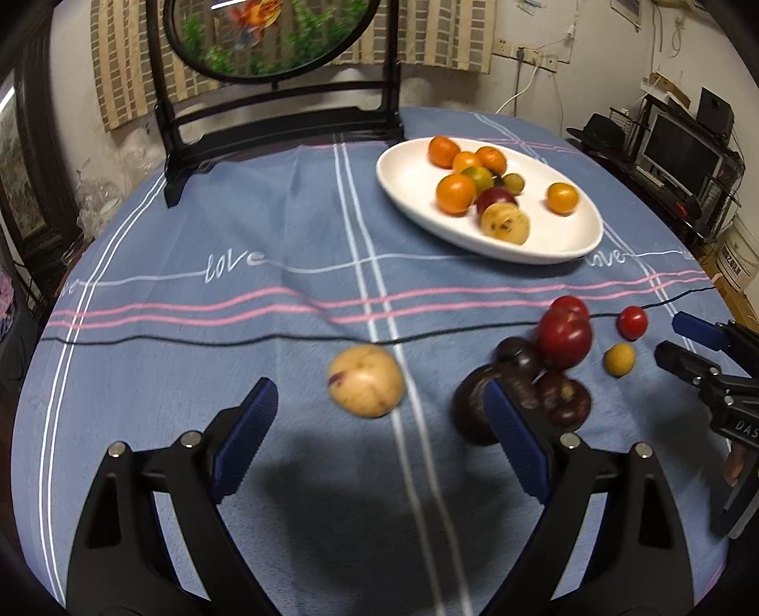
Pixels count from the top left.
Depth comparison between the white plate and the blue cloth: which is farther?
The white plate.
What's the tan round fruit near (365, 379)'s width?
4 centimetres.
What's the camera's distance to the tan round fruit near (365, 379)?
14 centimetres.
